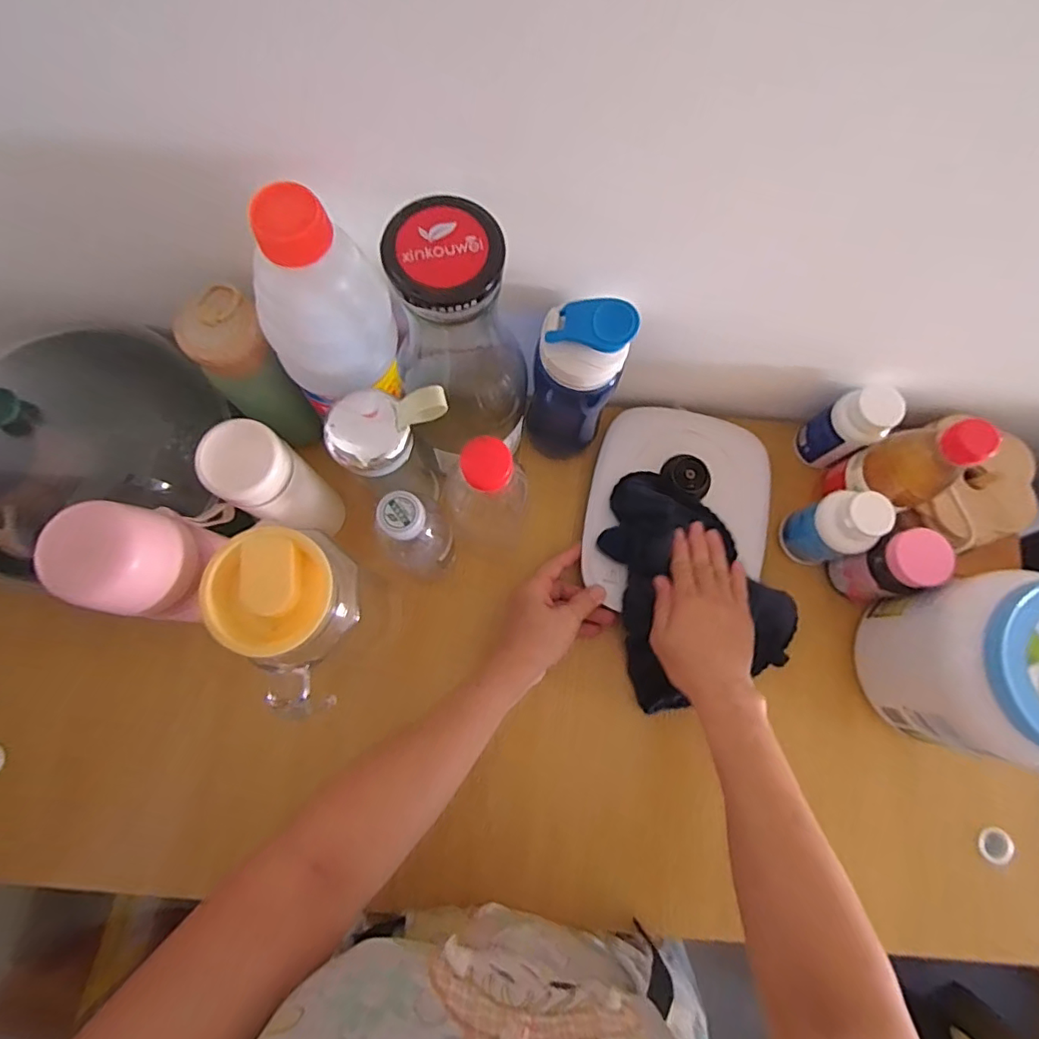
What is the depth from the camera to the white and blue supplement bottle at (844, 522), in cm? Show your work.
Opposite edges: (780, 540), (896, 511)
Actual size across the view: about 10.6 cm
Size in the image = sqrt((896 - 780)^2 + (540 - 511)^2) = 120 px
Focal length: about 570 px
Distance = focal length * actual size / size in the image = 570 * 10.6 / 120 = 50.4 cm
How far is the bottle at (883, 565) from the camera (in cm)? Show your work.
Opposite edges: (829, 582), (954, 550)
Actual size across the view: about 11.3 cm
Size in the image = sqrt((954 - 829)^2 + (582 - 550)^2) = 129 px
Distance = focal length * actual size / size in the image = 570 * 11.3 / 129 = 49.9 cm
